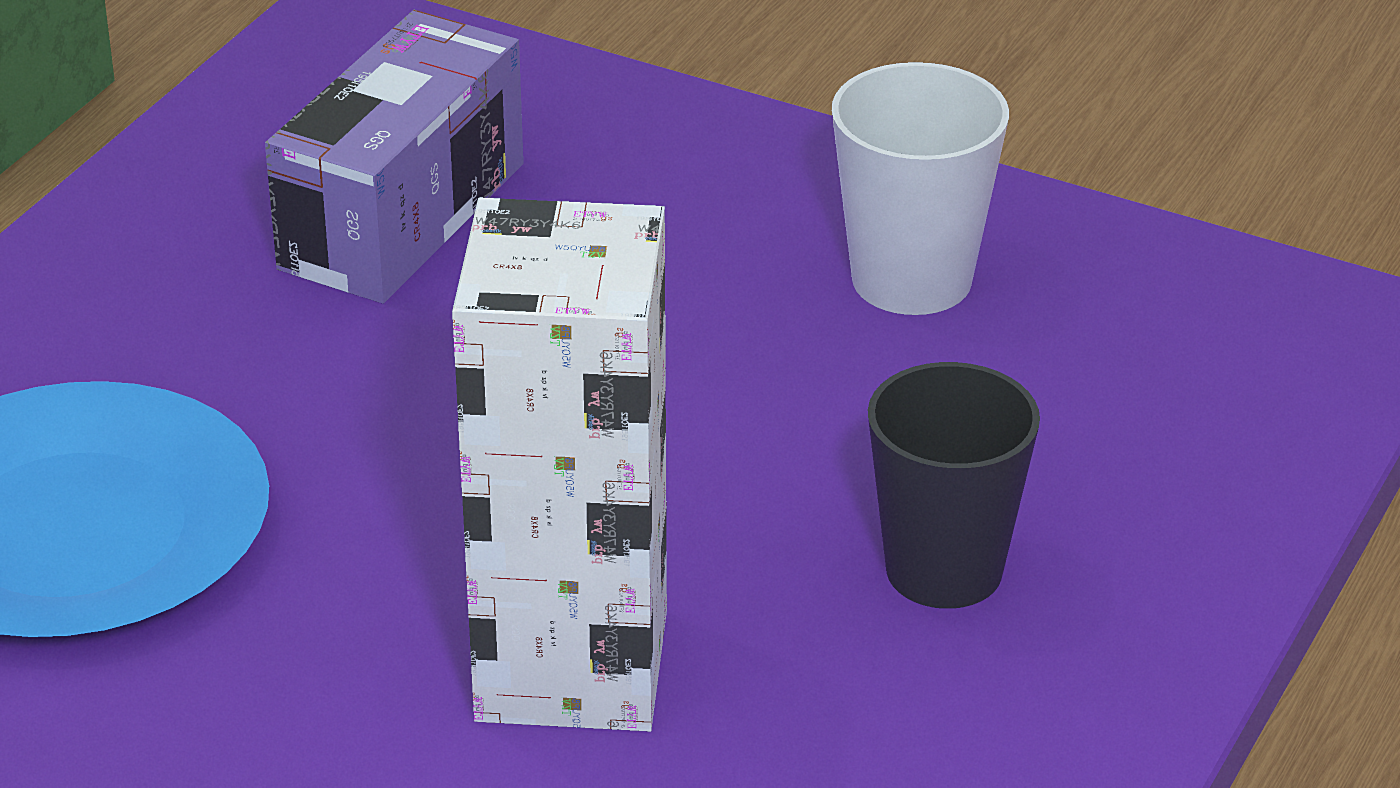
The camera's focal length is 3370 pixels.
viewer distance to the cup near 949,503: 1.36 m.
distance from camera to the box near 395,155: 1.54 m.
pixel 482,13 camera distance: 3.05 m.
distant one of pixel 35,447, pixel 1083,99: Pixel 1083,99.
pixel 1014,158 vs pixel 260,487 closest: Pixel 260,487.
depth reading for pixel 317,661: 1.38 m.
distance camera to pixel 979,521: 1.37 m.
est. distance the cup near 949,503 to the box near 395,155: 0.34 m.
